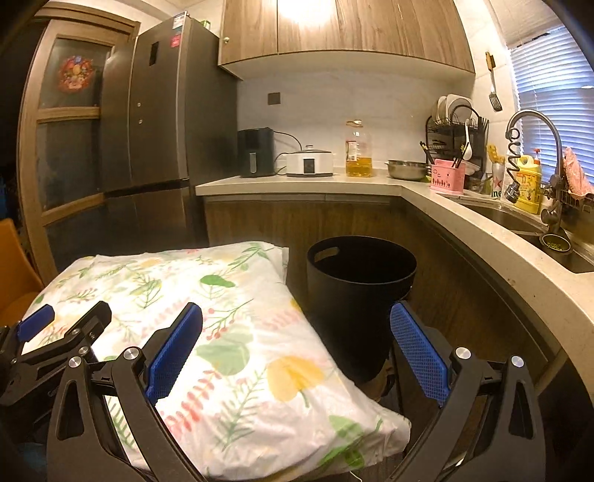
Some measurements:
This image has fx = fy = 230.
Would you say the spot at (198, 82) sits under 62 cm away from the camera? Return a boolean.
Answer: false
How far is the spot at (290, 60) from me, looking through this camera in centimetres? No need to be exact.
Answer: around 104 cm
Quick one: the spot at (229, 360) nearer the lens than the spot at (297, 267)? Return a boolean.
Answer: true
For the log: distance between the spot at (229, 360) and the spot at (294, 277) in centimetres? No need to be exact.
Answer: around 87 cm
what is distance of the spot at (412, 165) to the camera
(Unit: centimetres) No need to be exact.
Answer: around 112 cm
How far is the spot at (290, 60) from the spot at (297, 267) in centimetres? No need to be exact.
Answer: around 119 cm
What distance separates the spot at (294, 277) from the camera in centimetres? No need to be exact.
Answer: around 116 cm
